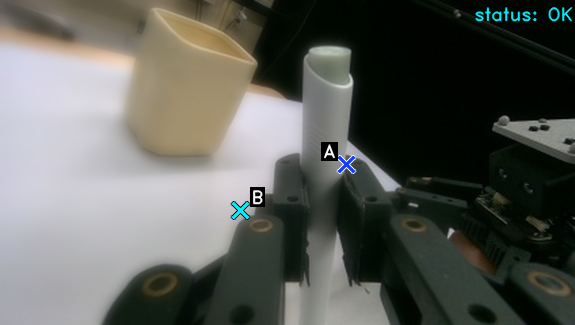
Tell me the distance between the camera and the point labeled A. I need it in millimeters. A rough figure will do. 101 millimetres
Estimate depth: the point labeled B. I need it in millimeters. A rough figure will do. 266 millimetres
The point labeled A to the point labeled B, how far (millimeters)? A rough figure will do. 181 millimetres
